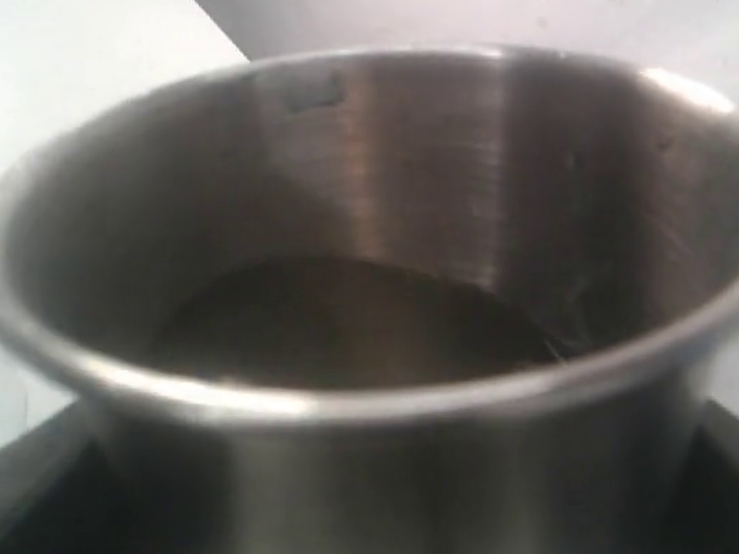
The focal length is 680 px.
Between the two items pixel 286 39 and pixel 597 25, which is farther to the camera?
pixel 286 39

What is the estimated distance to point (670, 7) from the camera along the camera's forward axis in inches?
20.88

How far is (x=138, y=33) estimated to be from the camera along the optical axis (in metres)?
0.74

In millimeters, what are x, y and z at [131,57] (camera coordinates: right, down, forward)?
(-241, -223, 689)

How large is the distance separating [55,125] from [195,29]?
1.031ft

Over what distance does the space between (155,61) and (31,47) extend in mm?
115

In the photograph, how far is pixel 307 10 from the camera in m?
0.87

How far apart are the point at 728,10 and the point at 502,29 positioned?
21.3 cm

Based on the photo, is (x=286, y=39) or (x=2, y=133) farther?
(x=286, y=39)

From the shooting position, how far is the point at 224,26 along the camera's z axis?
100.0cm

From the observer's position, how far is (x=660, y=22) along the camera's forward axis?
1.764 feet

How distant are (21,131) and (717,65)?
535mm

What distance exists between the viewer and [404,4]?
29.27 inches

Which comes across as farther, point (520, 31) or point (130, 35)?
point (130, 35)

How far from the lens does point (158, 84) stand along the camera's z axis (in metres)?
0.67

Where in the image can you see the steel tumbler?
[394, 317]

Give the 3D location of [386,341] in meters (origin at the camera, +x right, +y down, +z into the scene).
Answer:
(0.003, 0.013, 0.139)

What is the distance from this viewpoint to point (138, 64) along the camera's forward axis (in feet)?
2.25
